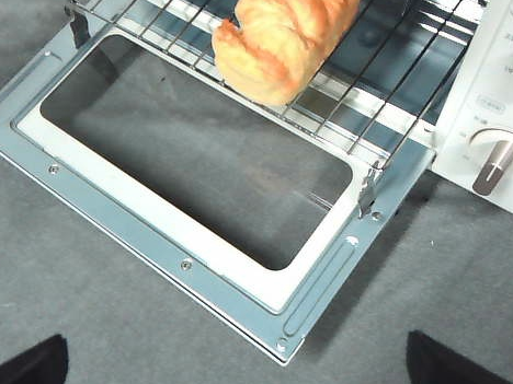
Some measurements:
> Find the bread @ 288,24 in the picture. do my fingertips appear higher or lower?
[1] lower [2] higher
[1]
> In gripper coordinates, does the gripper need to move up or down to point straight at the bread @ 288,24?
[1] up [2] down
[1]
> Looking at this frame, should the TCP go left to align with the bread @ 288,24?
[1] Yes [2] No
[2]
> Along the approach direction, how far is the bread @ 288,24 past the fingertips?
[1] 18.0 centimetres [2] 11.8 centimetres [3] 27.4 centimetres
[1]
